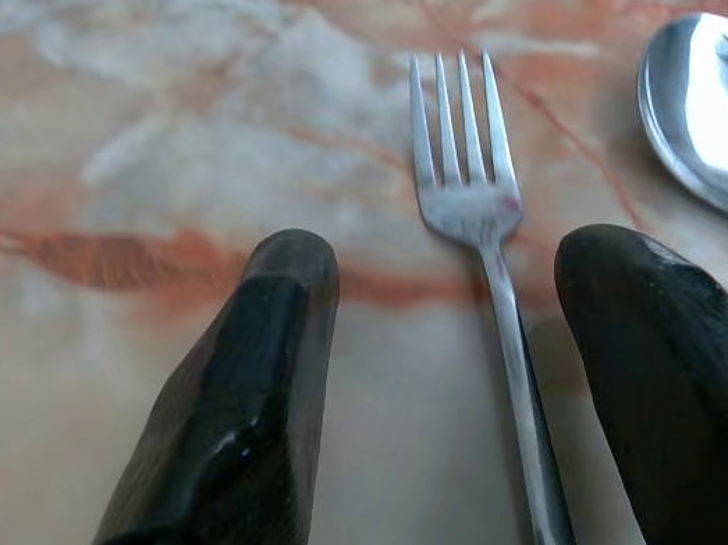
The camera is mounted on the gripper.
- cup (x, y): Not found
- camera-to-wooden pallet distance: Wooden pallet not visible
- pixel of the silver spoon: 716,118
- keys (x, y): Not in this picture
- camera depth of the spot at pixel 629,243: 9 centimetres
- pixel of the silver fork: 472,167
